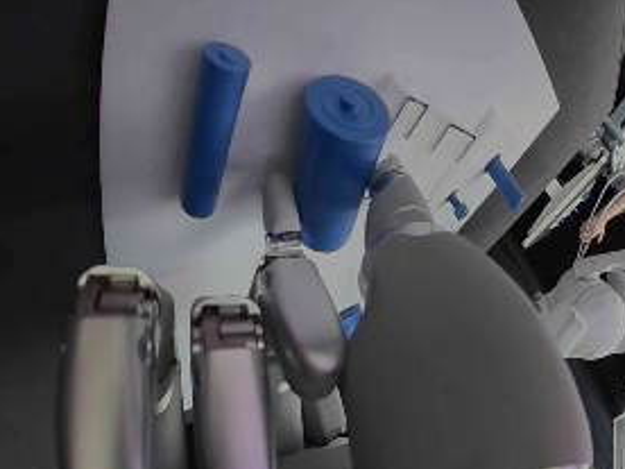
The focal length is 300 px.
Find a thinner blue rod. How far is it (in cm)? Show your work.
Position in the image: (213, 130)
Opposite edges: (195, 215), (229, 47)
Apparent size = √((229 - 195)² + (215 - 47)²) = 171 px
Real size ≈ 4.8 cm
Depth = focal length · real size / apparent size = 300 · 4.8 / 171 = 8.4 cm
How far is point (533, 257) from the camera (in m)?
2.37
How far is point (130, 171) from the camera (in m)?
0.09
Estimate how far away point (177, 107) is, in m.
0.08
